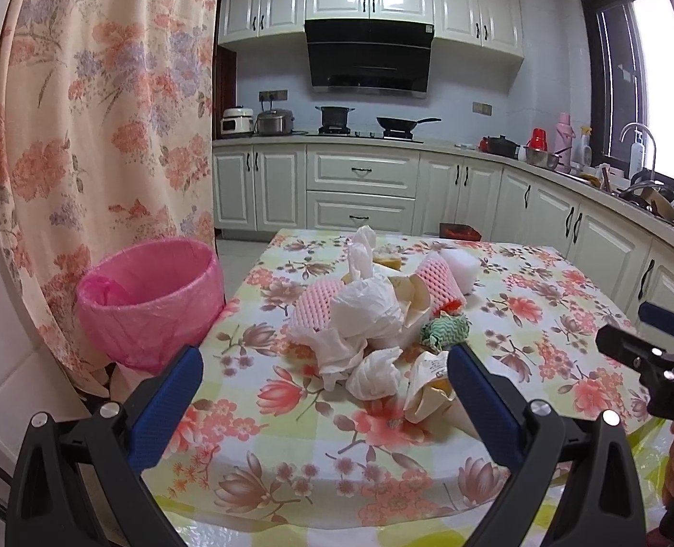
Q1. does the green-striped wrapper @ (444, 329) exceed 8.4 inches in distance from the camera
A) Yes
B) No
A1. A) Yes

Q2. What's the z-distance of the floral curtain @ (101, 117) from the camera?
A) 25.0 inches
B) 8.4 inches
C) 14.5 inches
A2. C) 14.5 inches

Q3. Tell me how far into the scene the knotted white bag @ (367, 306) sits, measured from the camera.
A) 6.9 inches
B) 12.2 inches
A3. B) 12.2 inches

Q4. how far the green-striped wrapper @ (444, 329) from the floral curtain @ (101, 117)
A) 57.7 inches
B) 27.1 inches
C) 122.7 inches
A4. B) 27.1 inches

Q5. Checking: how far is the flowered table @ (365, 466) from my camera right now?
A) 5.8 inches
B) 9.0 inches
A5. B) 9.0 inches

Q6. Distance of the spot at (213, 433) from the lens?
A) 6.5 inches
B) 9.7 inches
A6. B) 9.7 inches

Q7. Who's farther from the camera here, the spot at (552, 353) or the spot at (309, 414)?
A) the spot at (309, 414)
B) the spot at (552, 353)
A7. B) the spot at (552, 353)

